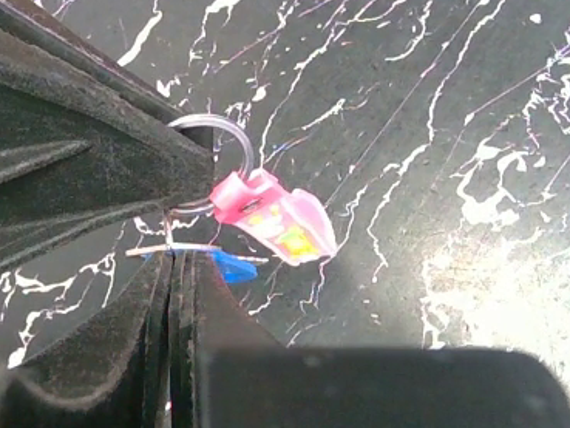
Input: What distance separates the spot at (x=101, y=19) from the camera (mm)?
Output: 386 millimetres
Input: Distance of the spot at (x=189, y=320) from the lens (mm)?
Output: 95 millimetres
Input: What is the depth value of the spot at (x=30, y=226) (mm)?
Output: 130 millimetres
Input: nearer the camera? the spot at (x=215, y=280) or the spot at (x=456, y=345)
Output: the spot at (x=215, y=280)
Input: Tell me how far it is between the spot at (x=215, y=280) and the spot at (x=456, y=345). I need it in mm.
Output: 210 millimetres
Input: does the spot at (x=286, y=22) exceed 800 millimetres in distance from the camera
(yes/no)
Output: no
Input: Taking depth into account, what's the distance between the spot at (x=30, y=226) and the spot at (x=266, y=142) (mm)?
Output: 221 millimetres
